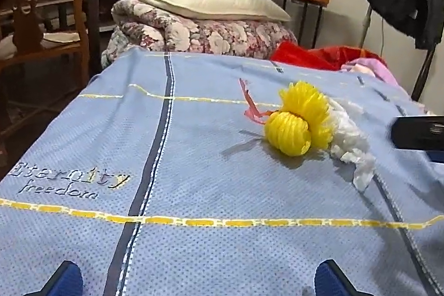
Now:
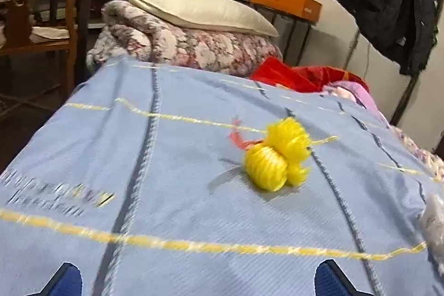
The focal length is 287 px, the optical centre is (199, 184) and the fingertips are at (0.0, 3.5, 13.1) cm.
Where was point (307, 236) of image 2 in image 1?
[339, 206]
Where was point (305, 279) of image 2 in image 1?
[341, 252]
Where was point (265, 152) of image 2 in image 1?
[283, 116]
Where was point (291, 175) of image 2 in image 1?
[315, 138]
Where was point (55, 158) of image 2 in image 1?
[67, 147]
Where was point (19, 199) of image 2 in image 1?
[30, 189]
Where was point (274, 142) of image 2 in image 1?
[290, 105]
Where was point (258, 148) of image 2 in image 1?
[276, 114]
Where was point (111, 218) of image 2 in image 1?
[127, 199]
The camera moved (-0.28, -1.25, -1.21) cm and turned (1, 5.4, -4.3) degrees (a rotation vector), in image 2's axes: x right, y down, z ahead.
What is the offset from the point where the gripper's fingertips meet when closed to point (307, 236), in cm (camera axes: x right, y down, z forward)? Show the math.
Match in image 1: (339, 206)
Lens distortion: large, but it has little effect on this depth
With the camera's turn undone = (339, 206) rotated by (-1, -5.4, 4.3) degrees = (305, 219)
Disparity in y = 219 − 236 = -17 px
Pixels from centre = 219 − 184 = 35 px
Depth = (focal length × move down − pixels from centre × move ahead) ÷ disparity = (287 × (-1.25) − 35 × (-1.21)) ÷ (-17) = (-358.75 − (-42.35)) ÷ (-17) = -316.4 ÷ (-17) = 18.6 cm
Right of the camera ≈ 7.4 cm
Down from the camera ≈ 3.6 cm
From the fingertips = (right, down, depth) − fingertips = (7.4, 3.6, 18.6) − (0.0, 3.5, 13.1) = (7.4, 0.1, 5.5) cm
Would closing now pinch that exact spot? no
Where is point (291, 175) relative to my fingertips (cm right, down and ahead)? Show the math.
Match in image 1: (315, 138)
Lens distortion: too large to triangulate
Estimated depth ≈ 21.5 cm
Right of the camera ≈ 7.2 cm
Down from the camera ≈ -0.6 cm
From the fingertips = (right, down, depth) − fingertips = (7.2, -0.6, 21.5) − (0.0, 3.5, 13.1) = (7.2, -4.1, 8.4) cm
Would closing now pinch that exact spot? no
